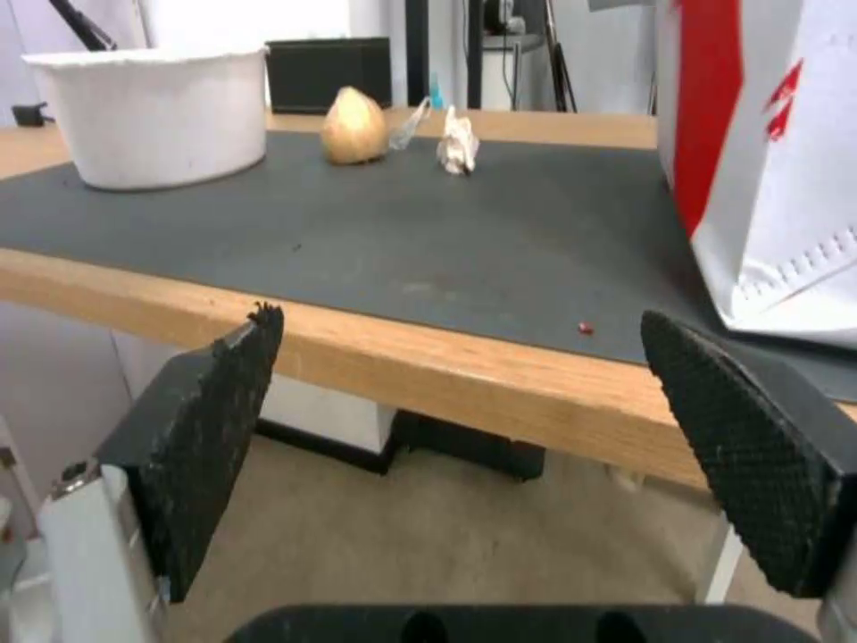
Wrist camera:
width of the beige ball at pixel (355, 135) in scene - 7 centimetres
